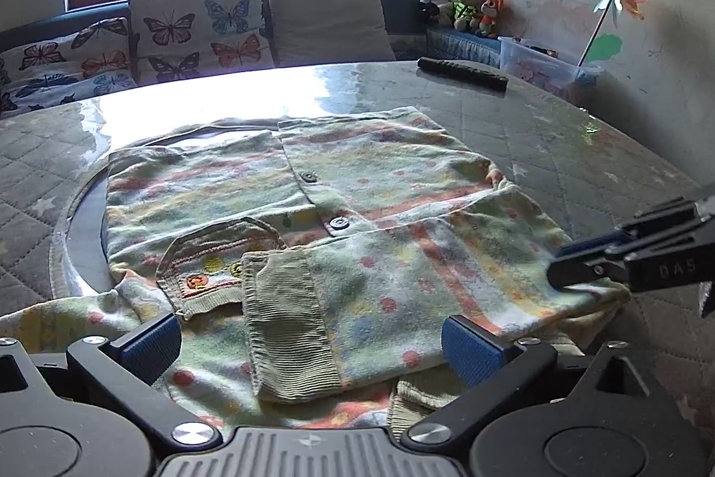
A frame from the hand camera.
If a vertical line swept across the image from right to left, which would it hit last: the black remote or the ribbed cuff? Return JSON. -> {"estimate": "the ribbed cuff"}
If something is placed just left of the ribbed cuff in the picture, is it on the side of the ribbed cuff that faces the black remote? Return JSON. -> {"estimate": "no"}
To make the ribbed cuff as far from the camera as the black remote, which way would the ribbed cuff need to move, away from the camera or toward the camera? Return JSON. -> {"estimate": "away from the camera"}
Which has less clearance from the photo's bottom edge, the black remote or the ribbed cuff? Return JSON. -> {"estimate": "the ribbed cuff"}
Is the sign of range_to(the black remote) minus range_to(the ribbed cuff) positive or negative? Return JSON. -> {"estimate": "positive"}
